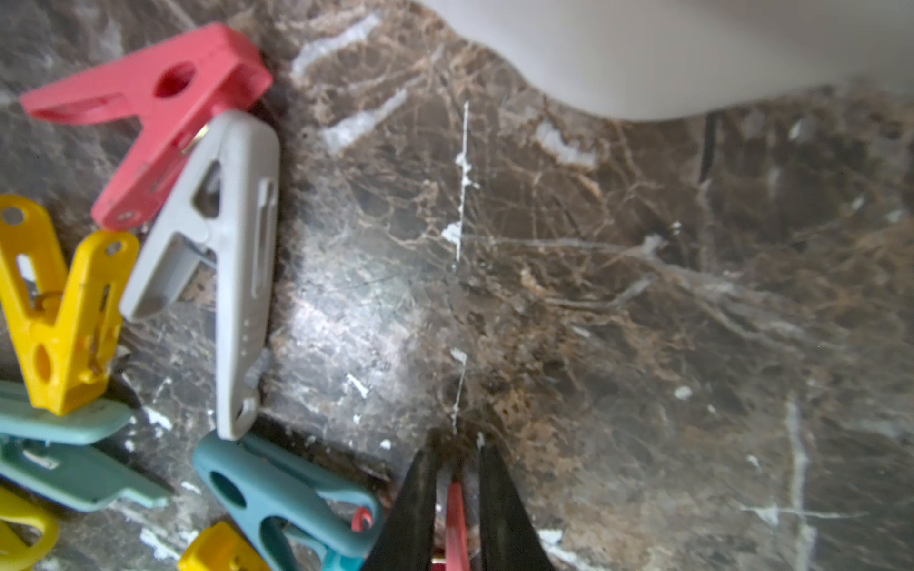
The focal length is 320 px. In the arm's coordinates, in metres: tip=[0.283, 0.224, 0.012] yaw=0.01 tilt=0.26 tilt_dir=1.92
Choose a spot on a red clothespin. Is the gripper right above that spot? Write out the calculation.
Red clothespin: at (456, 524)
Spot straight below the gripper: (458, 460)
Error right in the picture ≈ 0.001 m
Error up in the picture ≈ -0.015 m
Picture right, in the arm's axes = (cos(yaw), sin(yaw)) = (cos(0.01), sin(0.01)) = (1.000, 0.010)
Picture up, in the arm's axes = (-sin(yaw), cos(yaw)) = (-0.010, 1.000)
Move = error right × picture right + error up × picture up = 0.001 × (1.000, 0.010) + (-0.015) × (-0.010, 1.000) = (0.001, -0.015) m
Goal = tip + move = (0.283, 0.224) + (0.001, -0.015) = (0.284, 0.209) m
Distance to move = √(0.001² + (-0.015)²) = 0.015 m
Lined up (within 0.02 m)? 0.015 < 0.02, so yes
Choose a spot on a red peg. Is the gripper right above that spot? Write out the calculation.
Red peg: at (148, 113)
Spot straight below the gripper: (458, 460)
Error right in the picture ≈ -0.067 m
Error up in the picture ≈ 0.089 m
Picture right, in the arm's axes = (cos(yaw), sin(yaw)) = (cos(0.01), sin(0.01)) = (1.000, 0.010)
Picture up, in the arm's axes = (-sin(yaw), cos(yaw)) = (-0.010, 1.000)
Move = error right × picture right + error up × picture up = -0.067 × (1.000, 0.010) + 0.089 × (-0.010, 1.000) = (-0.068, 0.088) m
Goal = tip + move = (0.283, 0.224) + (-0.068, 0.088) = (0.215, 0.312) m
Distance to move = √((-0.068)² + 0.088²) = 0.111 m
Lined up (within 0.02 m)? 0.111 ≥ 0.02, so no
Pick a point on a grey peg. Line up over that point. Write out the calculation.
Grey peg: at (232, 257)
Spot straight below the gripper: (458, 460)
Error right in the picture ≈ -0.050 m
Error up in the picture ≈ 0.060 m
Picture right, in the arm's axes = (cos(yaw), sin(yaw)) = (cos(0.01), sin(0.01)) = (1.000, 0.010)
Picture up, in the arm's axes = (-sin(yaw), cos(yaw)) = (-0.010, 1.000)
Move = error right × picture right + error up × picture up = -0.050 × (1.000, 0.010) + 0.060 × (-0.010, 1.000) = (-0.051, 0.059) m
Goal = tip + move = (0.283, 0.224) + (-0.051, 0.059) = (0.232, 0.283) m
Distance to move = √((-0.051)² + 0.059²) = 0.078 m
Already lined up (within 0.02 m)? 0.078 ≥ 0.02, so no
